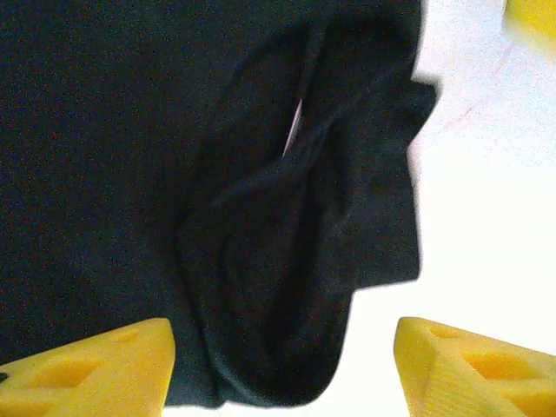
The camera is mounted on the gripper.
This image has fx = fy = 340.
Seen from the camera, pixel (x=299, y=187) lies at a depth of 6.9 inches.
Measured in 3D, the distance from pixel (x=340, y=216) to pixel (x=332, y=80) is 2.7 inches.
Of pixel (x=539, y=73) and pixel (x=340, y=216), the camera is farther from pixel (x=539, y=73).
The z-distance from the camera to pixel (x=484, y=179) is 9.7 inches.
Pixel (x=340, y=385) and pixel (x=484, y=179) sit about 6.9 inches from each other.
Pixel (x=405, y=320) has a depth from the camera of 3.4 inches.
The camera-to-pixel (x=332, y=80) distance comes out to 6.5 inches.
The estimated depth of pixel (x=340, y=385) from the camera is 8.7 inches.
